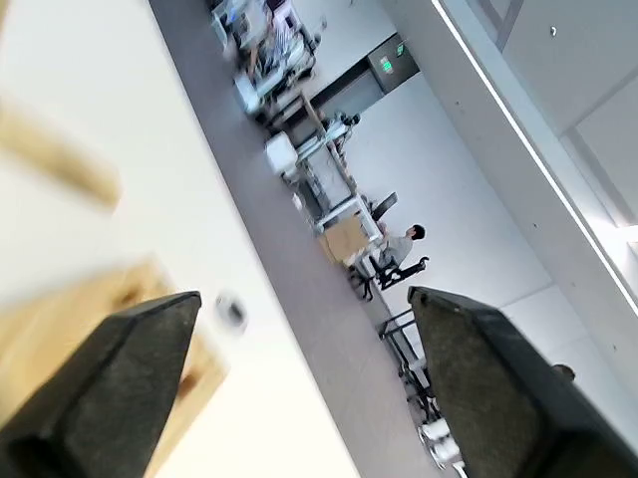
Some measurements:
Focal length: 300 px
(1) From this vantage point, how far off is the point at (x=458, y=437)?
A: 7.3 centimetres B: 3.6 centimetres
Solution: A
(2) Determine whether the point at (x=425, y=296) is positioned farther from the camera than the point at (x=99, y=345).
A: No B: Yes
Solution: B
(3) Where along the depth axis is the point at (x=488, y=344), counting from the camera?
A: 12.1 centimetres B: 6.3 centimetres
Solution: B
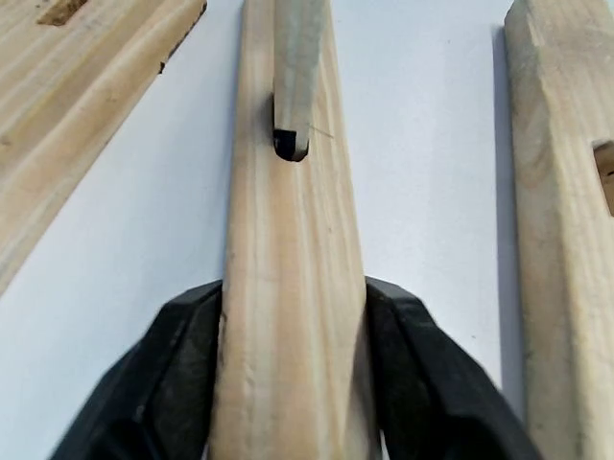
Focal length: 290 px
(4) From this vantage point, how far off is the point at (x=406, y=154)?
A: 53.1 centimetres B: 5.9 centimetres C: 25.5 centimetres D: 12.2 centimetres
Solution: D
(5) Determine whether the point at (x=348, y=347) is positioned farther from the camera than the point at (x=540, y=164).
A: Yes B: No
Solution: B
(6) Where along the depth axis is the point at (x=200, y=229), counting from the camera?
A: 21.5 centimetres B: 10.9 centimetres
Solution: B
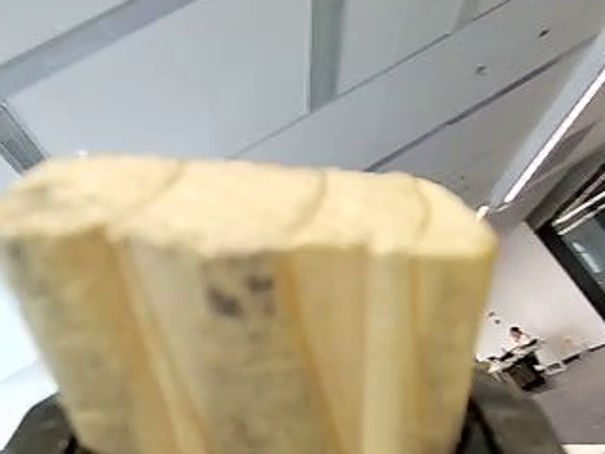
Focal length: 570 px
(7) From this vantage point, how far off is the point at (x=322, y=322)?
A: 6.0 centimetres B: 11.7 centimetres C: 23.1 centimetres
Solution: A
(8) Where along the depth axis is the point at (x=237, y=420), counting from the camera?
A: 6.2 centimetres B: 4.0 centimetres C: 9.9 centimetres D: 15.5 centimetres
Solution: A
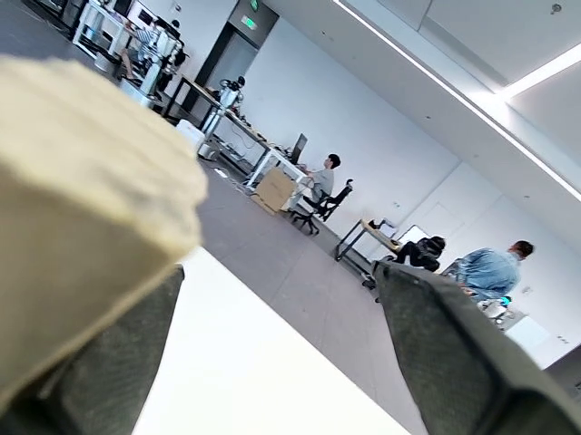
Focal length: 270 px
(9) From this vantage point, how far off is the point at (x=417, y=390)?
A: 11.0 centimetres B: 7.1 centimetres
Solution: B
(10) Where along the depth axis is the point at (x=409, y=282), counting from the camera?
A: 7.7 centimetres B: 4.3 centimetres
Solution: A
